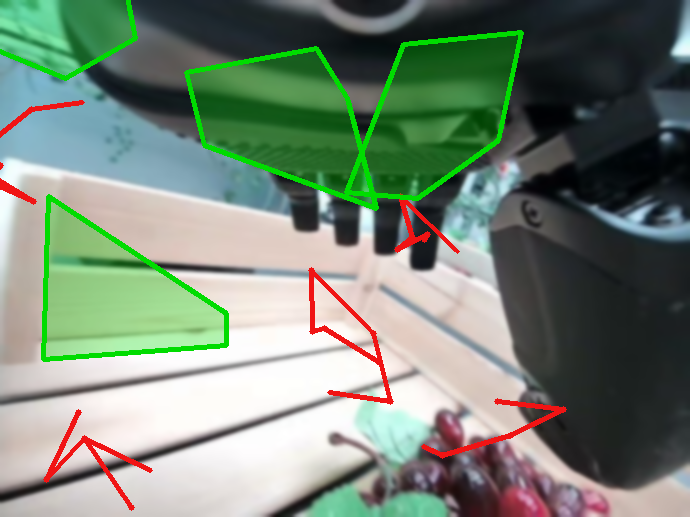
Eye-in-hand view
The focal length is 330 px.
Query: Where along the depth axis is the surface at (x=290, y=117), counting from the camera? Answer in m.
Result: 0.054 metres
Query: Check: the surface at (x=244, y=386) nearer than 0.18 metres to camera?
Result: no
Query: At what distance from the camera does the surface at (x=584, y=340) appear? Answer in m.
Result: 0.067 metres
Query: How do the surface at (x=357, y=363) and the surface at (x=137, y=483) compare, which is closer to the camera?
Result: the surface at (x=137, y=483)
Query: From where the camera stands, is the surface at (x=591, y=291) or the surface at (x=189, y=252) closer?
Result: the surface at (x=591, y=291)
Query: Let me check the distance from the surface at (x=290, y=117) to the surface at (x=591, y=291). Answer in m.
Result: 0.062 metres
